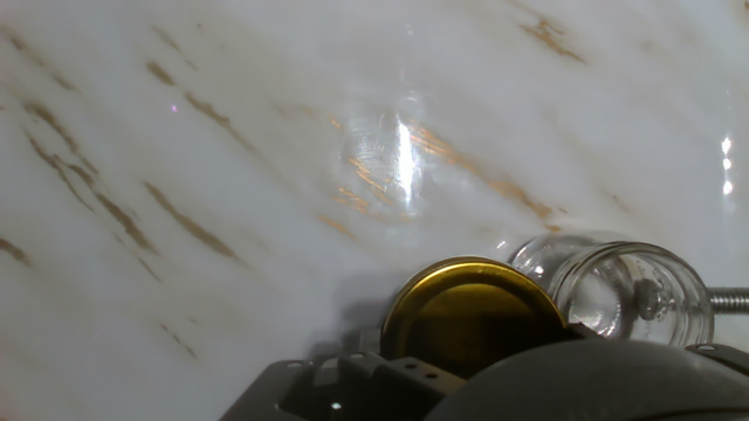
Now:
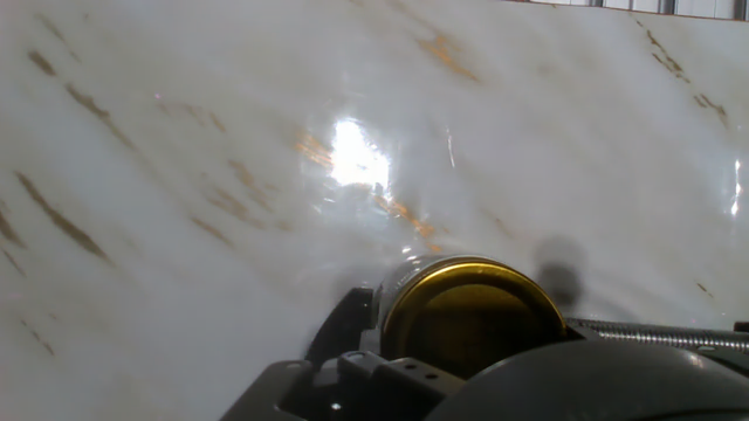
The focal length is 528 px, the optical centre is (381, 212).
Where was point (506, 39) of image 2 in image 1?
[608, 19]
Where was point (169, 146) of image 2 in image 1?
[288, 147]
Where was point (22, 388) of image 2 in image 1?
[163, 390]
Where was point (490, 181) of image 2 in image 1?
[603, 160]
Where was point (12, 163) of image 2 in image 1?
[138, 172]
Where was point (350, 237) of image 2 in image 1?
[468, 224]
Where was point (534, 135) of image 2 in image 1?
[642, 111]
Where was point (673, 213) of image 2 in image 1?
out of view
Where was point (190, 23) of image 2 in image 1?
[300, 26]
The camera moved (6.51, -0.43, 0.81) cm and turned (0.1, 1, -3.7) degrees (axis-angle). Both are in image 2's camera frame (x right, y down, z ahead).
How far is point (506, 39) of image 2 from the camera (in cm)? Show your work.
Same point in image 1: (608, 19)
Lens distortion: small
Corrected for the turn = (608, 19) rotated by (-0.1, -1, 3.7) degrees = (609, 36)
Disparity in x = 609 - 506 = 103 px
Pixels from centre = 609 - 381 = 228 px
Depth = (focal length * move right - pixels from centre * move ahead) / disparity = (528 * 6.51 - 228 * 0.81) / 103 = (3437.28 - 184.68) / 103 = 3252.6 / 103 = 31.6 cm
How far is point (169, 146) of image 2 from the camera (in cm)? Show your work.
Same point in image 1: (288, 147)
Lens distortion: small
Corrected for the turn = (288, 147) rotated by (-0.1, -1, 3.7) degrees = (283, 142)
Disparity in x = 283 - 169 = 114 px
Pixels from centre = 283 - 381 = -98 px
Depth = (focal length * move right - pixels from centre * move ahead) / disparity = (528 * 6.51 - (-98) * 0.81) / 114 = (3437.28 - (-79.38)) / 114 = 3516.66 / 114 = 30.8 cm
